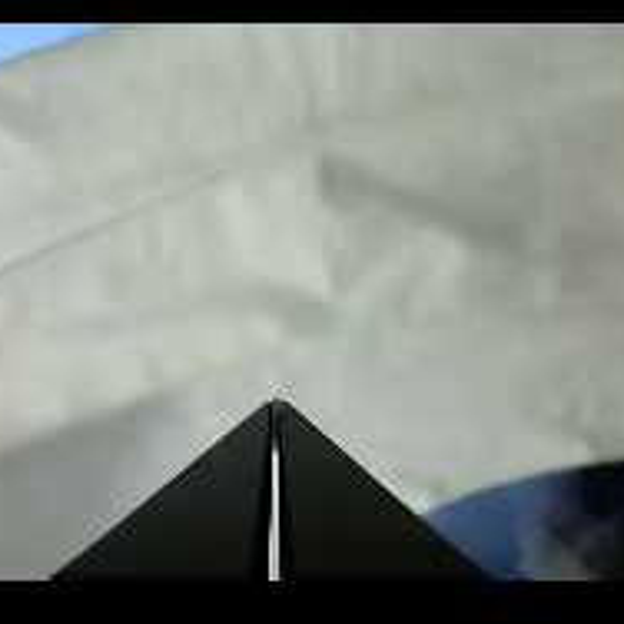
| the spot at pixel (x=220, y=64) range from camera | 239 millimeters |
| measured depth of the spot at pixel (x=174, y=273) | 247 millimeters |
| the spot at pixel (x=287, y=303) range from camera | 269 millimeters |
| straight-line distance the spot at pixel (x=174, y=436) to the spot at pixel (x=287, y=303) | 58 millimeters |
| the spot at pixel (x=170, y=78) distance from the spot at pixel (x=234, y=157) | 31 millimeters |
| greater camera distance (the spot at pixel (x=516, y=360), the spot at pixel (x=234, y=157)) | The spot at pixel (x=516, y=360) |
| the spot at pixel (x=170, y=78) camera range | 232 millimeters |
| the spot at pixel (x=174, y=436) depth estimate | 260 millimeters |
